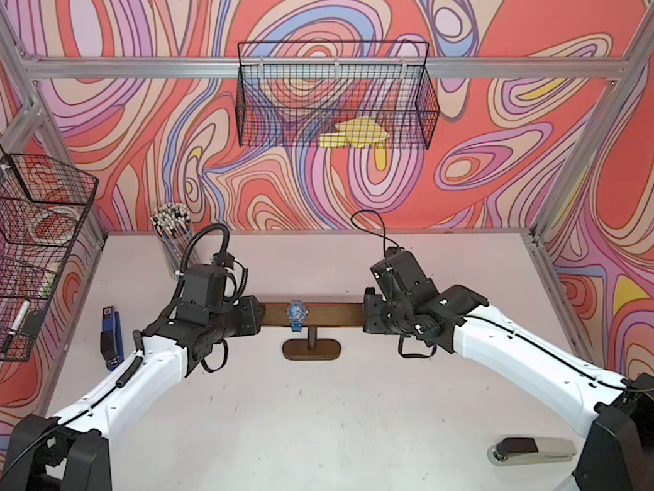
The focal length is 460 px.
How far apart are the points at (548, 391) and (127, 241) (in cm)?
106.5
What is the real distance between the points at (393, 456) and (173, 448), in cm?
41.5
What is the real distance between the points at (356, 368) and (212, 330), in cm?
41.1
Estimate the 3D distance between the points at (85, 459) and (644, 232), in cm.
100.7
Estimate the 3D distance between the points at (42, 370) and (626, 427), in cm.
103.9
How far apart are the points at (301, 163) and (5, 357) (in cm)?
73.5
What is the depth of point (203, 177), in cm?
113.6
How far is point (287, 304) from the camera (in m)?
0.876
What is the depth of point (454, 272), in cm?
114.6
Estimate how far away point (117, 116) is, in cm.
100.8
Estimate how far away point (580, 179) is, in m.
1.098
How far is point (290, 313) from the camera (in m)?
0.863
